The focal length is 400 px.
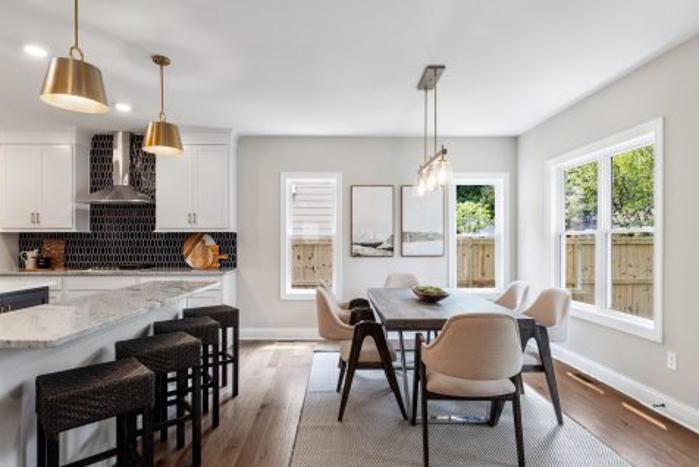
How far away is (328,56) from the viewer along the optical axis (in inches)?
118

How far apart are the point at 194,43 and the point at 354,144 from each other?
2.65 meters

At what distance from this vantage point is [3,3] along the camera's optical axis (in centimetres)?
233

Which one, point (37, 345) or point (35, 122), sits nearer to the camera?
point (37, 345)

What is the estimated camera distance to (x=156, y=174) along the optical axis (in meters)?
4.83

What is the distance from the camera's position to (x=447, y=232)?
5193 mm

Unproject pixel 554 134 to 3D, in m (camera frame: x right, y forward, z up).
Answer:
(2.22, 4.45, 1.07)

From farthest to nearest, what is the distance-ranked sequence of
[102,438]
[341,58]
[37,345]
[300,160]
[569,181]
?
[300,160], [569,181], [341,58], [102,438], [37,345]

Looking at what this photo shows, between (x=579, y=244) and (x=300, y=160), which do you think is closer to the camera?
(x=579, y=244)

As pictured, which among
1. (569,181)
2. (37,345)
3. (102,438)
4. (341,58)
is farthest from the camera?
(569,181)

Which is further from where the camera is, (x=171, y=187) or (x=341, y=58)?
(x=171, y=187)

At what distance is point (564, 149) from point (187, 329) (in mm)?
4003

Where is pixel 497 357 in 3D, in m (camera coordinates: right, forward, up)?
(0.76, 2.04, -0.64)

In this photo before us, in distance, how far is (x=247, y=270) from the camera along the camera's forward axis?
199 inches

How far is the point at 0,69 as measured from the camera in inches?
124

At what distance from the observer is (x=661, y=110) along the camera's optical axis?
304 centimetres

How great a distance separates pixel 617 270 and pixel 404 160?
8.71ft

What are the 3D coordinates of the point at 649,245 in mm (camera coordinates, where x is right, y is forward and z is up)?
(2380, 3209, -107)

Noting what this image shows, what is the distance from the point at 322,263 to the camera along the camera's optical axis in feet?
17.1

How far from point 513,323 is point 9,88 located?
446 centimetres

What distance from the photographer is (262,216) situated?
16.7 ft

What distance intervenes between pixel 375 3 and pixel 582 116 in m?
2.65

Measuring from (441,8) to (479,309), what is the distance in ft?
6.48
